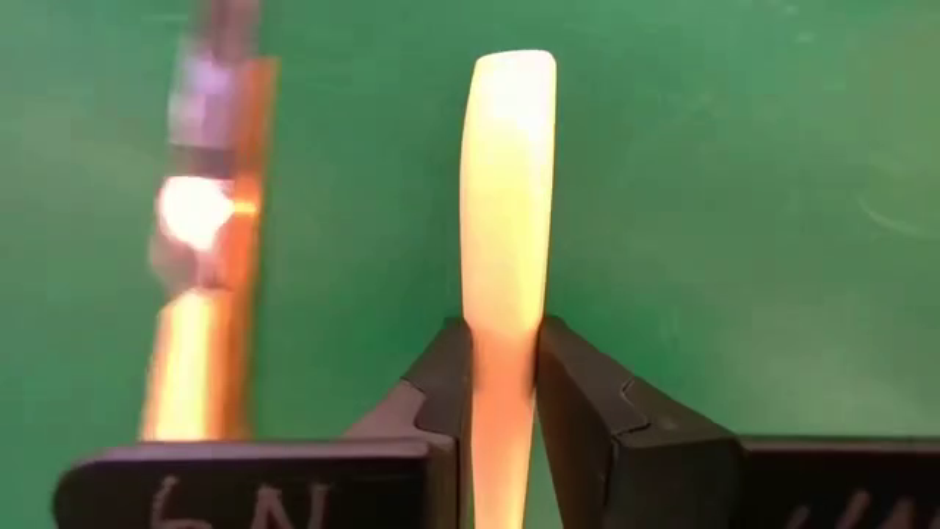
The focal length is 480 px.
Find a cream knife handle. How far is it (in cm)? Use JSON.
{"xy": [505, 191], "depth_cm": 10.2}
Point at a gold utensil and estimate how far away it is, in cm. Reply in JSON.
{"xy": [203, 252], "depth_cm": 13.1}
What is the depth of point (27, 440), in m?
0.135
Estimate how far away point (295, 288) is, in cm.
13.0
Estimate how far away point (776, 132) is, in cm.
12.2
